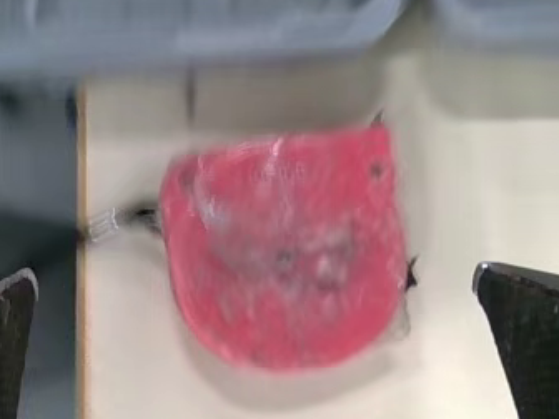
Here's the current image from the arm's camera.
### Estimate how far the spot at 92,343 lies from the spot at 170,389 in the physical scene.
0.02 m

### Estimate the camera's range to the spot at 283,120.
0.17 m

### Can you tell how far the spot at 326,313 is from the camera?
0.15 m

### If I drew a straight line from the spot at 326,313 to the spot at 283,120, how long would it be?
0.05 m

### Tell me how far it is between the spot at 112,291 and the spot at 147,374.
0.02 m

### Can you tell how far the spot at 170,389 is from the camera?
0.16 m

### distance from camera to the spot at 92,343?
0.16 m

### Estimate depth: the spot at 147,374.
0.16 m

